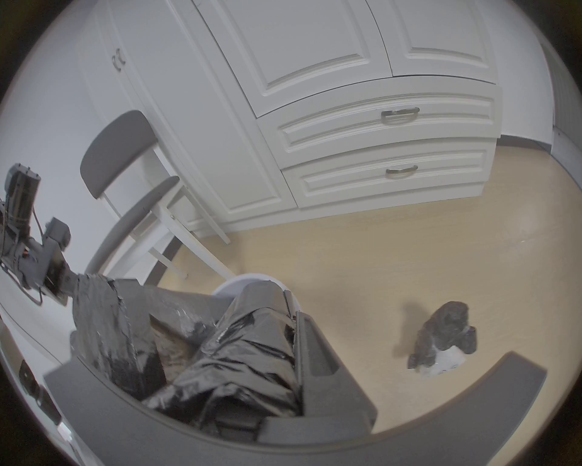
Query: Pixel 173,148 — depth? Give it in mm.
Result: 509 millimeters
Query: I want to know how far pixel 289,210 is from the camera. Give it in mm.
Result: 675 millimeters
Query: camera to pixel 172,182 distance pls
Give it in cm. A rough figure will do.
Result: 41 centimeters
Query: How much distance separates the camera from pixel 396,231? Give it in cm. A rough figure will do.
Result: 48 centimeters
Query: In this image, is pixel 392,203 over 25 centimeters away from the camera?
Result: yes
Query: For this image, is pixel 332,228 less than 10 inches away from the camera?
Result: no
